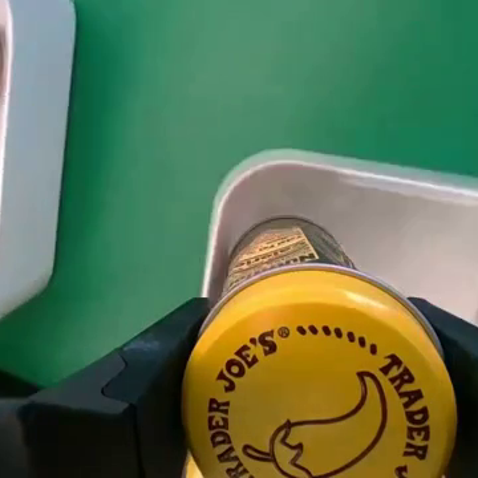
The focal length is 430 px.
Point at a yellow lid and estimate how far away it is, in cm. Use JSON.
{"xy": [319, 400], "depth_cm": 7.1}
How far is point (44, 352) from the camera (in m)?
0.26
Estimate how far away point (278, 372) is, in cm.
7.1
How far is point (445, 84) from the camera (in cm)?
21.4
